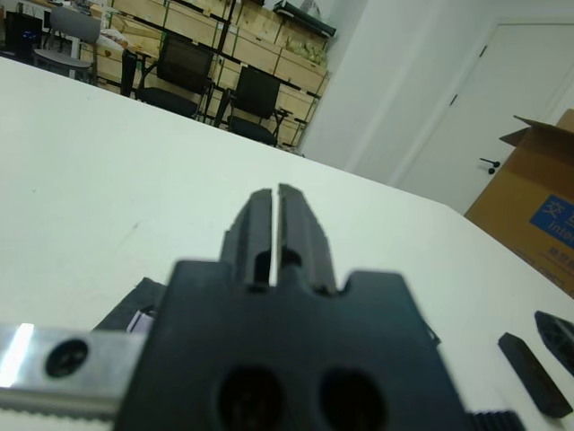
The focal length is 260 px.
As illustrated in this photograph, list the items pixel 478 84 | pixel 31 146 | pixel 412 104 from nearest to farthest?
pixel 31 146, pixel 478 84, pixel 412 104

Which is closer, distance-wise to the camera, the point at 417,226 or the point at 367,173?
the point at 417,226

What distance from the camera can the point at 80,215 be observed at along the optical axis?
0.739 feet

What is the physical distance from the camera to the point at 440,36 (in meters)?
2.652

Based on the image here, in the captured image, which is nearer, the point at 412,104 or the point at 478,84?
the point at 478,84

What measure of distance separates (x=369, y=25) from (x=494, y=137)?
164.5 cm

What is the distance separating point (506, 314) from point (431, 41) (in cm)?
328.1

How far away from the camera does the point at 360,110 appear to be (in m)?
3.050

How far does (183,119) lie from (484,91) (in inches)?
116.40

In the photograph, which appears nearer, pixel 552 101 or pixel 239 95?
pixel 552 101

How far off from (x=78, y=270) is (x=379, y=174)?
350.7 cm

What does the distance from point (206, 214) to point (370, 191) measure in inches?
20.77

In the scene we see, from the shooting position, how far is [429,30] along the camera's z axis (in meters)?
2.646

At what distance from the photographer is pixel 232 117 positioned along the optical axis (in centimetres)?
257.3

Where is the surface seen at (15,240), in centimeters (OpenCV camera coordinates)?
(-17.8, 1.6, 18.1)

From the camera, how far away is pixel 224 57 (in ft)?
9.941

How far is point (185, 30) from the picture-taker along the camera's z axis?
277.9cm

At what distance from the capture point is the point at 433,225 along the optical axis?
2.135 ft

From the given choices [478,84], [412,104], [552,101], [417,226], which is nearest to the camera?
[417,226]

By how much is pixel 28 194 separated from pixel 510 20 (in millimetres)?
3630

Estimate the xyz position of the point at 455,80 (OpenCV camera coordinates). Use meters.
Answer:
(1.960, -1.455, 2.796)

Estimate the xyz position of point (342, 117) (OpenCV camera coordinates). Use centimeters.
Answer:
(83.3, -117.1, 310.9)

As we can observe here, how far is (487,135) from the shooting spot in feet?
7.386
